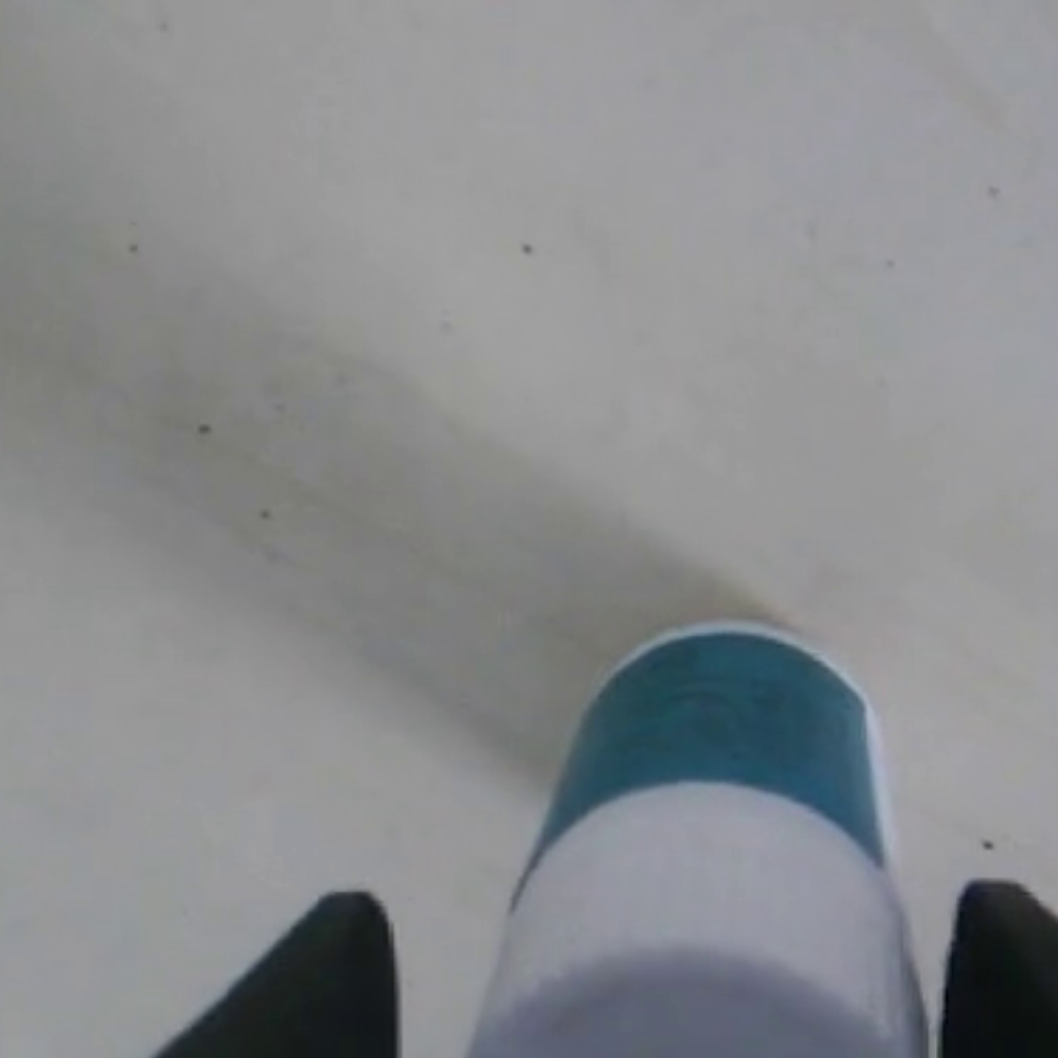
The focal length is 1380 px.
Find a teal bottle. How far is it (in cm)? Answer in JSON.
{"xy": [716, 845], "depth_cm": 11.0}
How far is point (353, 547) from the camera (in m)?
0.168
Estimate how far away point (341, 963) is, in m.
0.100
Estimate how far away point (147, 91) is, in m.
0.155
